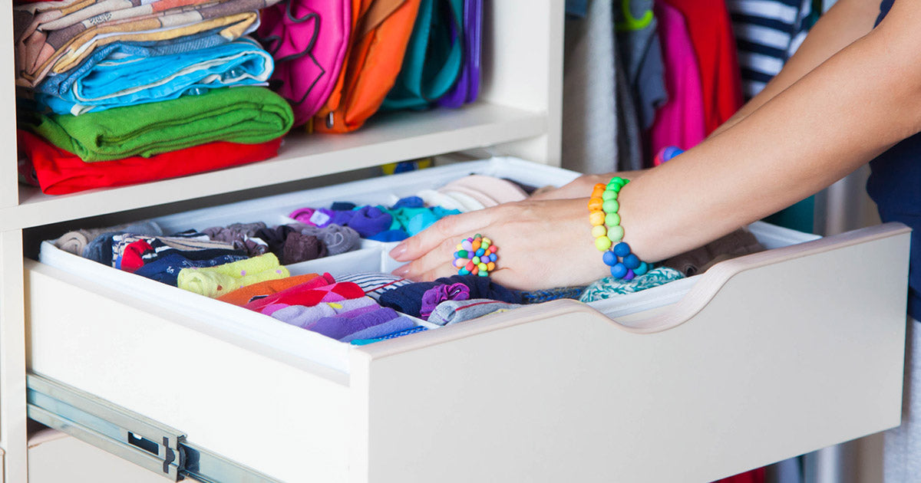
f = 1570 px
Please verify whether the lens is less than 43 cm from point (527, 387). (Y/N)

N

